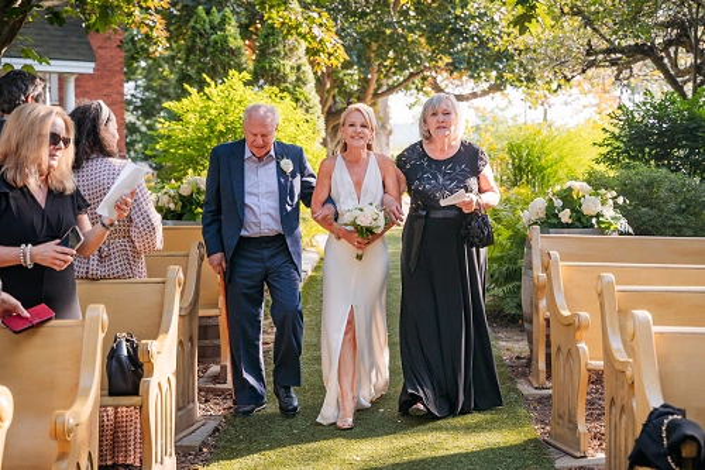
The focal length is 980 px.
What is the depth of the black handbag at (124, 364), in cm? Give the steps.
Edge pixels: (124, 332), (124, 396)
Actual size ≈ 35.4 cm
Apparent size = 396 − 332 = 64 px
Depth = focal length × actual size ÷ apparent size = 980 × 35.4 ÷ 64 = 542.1 cm
